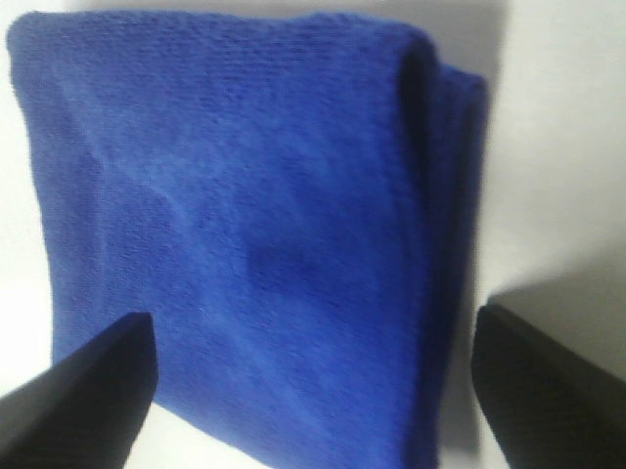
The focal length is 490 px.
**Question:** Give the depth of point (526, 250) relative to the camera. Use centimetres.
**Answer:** Somewhere near 9.9 cm.

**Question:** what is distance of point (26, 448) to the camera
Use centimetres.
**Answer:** Around 6.8 cm.

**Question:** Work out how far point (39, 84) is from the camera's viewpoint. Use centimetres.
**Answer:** Looks like 14.5 cm.

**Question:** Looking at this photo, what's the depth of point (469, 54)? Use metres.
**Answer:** Around 0.094 m.

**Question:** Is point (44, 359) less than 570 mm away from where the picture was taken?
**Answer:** yes

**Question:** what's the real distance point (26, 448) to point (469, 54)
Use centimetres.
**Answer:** My estimate is 9.7 cm.

